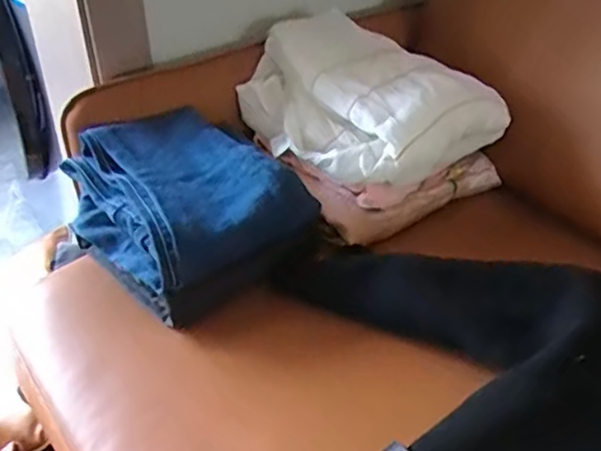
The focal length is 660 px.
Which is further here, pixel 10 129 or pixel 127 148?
pixel 10 129

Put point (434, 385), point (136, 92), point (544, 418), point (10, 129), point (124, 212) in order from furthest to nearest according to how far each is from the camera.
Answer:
point (10, 129) > point (136, 92) > point (124, 212) > point (434, 385) > point (544, 418)

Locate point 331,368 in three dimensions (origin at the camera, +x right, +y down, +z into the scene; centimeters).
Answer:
(2.7, 12.8, 58.7)

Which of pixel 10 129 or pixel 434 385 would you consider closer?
pixel 434 385

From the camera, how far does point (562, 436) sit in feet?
1.482

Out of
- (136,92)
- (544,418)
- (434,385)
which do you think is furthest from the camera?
(136,92)

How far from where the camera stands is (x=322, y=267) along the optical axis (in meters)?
0.658

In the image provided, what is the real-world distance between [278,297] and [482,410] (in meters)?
0.244

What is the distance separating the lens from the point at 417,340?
2.049 ft

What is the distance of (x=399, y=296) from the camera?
2.099 feet

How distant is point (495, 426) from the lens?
1.508 ft

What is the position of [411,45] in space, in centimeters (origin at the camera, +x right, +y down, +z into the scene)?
(16.0, -25.9, 95.0)

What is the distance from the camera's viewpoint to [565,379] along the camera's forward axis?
18.84 inches

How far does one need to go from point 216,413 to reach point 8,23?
913 mm

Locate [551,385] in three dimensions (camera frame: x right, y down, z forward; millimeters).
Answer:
(183, 117, 476)

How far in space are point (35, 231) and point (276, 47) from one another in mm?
1007

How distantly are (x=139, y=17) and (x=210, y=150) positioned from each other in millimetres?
230

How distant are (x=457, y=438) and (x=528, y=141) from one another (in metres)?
0.470

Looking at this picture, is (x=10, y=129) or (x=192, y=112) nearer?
(x=192, y=112)

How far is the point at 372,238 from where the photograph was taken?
2.421ft

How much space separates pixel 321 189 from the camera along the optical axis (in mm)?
770

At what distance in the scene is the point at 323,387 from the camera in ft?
1.875

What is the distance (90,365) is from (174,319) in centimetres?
8.8
